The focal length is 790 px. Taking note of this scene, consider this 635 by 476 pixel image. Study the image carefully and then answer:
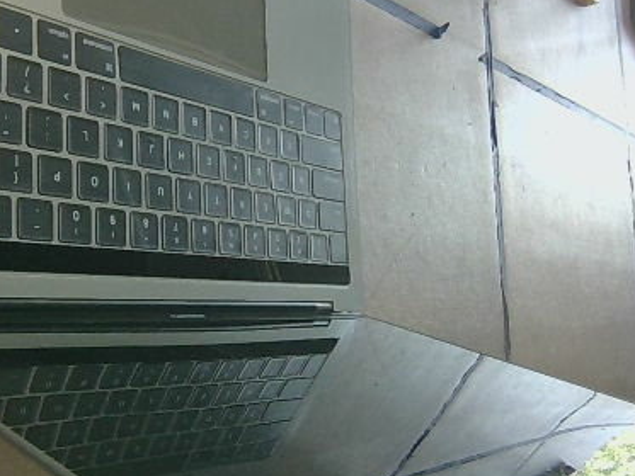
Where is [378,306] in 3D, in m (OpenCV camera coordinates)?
(0.039, 0.044, 0.514)

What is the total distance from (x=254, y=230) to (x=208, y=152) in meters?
0.049

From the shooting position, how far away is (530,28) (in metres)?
0.791

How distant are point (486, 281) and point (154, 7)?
38.3 cm

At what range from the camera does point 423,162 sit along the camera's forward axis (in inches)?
23.01

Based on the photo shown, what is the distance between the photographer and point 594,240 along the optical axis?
2.908 feet

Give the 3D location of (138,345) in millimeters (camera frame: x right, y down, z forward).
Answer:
(-69, 42, 302)

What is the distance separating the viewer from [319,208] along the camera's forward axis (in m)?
0.457

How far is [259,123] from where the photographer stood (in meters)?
0.420

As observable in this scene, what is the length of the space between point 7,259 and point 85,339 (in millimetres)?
42

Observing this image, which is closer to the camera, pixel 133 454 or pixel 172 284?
pixel 133 454

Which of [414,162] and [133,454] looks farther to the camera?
[414,162]

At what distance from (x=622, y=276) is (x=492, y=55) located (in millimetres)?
375

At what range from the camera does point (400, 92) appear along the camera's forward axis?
568mm

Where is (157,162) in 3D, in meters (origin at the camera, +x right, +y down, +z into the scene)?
(-0.073, -0.034, 0.354)

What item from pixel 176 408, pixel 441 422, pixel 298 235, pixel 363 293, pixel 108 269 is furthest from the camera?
pixel 363 293

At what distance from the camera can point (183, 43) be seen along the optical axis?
1.240ft

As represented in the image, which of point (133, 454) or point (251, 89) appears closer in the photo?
point (133, 454)

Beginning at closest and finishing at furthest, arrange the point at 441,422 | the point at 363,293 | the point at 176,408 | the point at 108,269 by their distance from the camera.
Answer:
the point at 176,408, the point at 441,422, the point at 108,269, the point at 363,293

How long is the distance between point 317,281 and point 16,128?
202mm

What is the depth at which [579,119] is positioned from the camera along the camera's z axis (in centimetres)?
88.4

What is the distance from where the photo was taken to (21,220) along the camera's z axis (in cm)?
29.2

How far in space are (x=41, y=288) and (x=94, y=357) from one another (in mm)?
44
